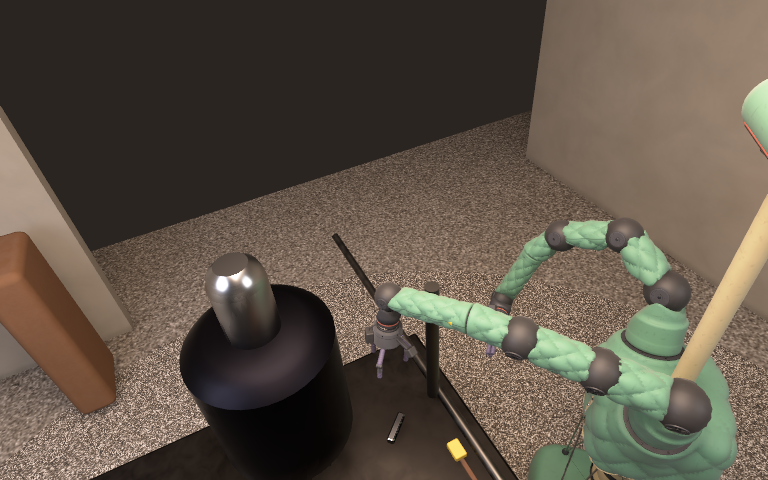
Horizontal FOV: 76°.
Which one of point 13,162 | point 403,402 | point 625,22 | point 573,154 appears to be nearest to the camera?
point 403,402

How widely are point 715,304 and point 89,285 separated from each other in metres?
2.800

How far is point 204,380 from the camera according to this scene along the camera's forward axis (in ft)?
3.772

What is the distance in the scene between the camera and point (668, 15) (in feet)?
8.450

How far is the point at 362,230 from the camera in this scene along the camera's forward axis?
3.499m

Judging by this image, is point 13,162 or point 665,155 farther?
point 665,155

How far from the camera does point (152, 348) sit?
281.8 cm

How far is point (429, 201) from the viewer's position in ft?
12.162

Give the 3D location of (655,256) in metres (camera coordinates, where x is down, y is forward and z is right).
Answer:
(0.045, 1.338, 0.742)

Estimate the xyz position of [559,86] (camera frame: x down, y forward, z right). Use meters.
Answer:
(-1.084, 3.458, 1.239)

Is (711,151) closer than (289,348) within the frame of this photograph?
No

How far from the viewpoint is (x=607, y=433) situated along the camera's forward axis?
1296mm

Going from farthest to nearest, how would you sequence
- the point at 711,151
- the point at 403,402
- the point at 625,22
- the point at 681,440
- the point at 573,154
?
the point at 573,154 > the point at 625,22 > the point at 711,151 > the point at 403,402 > the point at 681,440

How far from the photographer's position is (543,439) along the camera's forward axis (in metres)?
2.252

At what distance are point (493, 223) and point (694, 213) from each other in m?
1.199

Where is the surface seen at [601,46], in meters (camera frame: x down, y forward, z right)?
(-1.194, 3.022, 1.342)

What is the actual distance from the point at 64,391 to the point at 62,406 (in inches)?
11.60

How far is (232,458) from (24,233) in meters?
1.570

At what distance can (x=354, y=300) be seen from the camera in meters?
2.991

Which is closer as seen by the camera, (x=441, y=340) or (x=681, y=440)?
(x=681, y=440)

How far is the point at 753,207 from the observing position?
251.6 cm

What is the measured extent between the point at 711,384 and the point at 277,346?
1.148 m

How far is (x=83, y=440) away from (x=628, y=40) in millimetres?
3628
